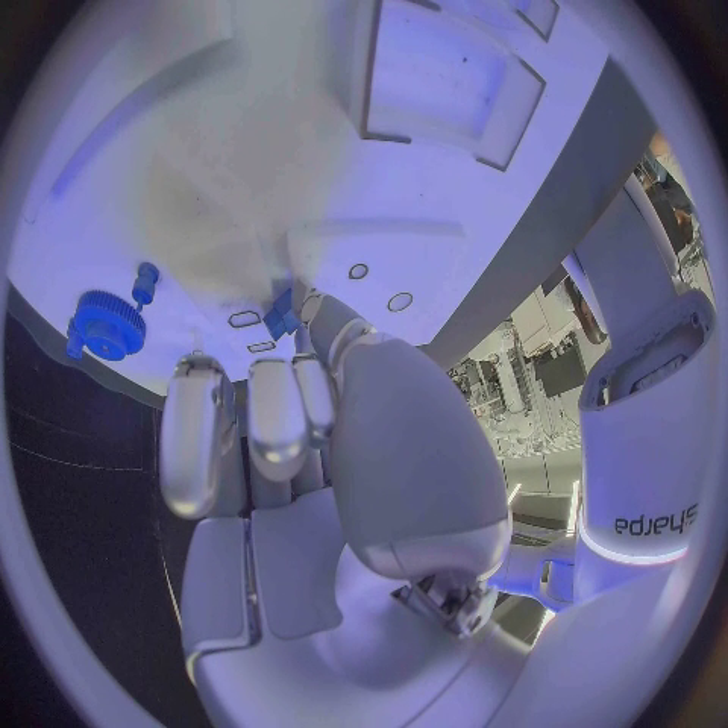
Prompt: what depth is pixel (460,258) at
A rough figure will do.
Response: Looks like 142 mm.

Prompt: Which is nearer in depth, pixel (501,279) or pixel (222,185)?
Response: The closer one is pixel (222,185).

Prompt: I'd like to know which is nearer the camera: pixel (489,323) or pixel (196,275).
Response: Pixel (196,275), it seems.

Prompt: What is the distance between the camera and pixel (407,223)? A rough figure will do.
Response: Its depth is about 110 mm.

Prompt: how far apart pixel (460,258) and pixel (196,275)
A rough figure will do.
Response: Around 182 mm.

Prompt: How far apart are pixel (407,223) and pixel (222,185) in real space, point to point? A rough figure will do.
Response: I'd say 100 mm.

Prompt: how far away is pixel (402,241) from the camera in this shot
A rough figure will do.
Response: About 115 mm from the camera.

